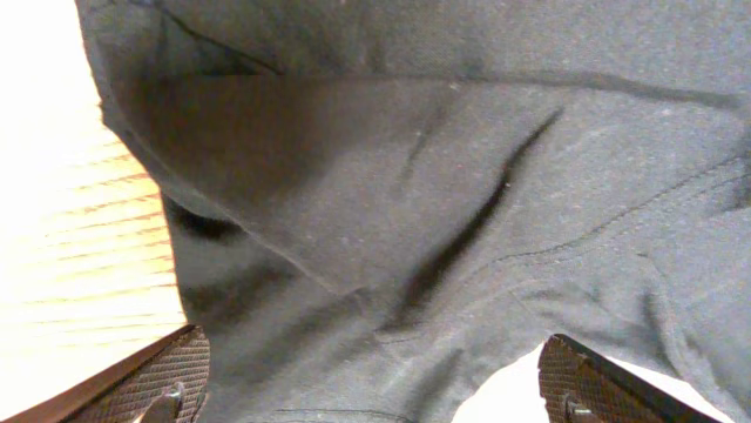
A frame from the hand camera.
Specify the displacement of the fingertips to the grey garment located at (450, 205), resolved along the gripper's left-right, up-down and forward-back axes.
2.7 centimeters right, 1.3 centimeters up and 5.6 centimeters forward.
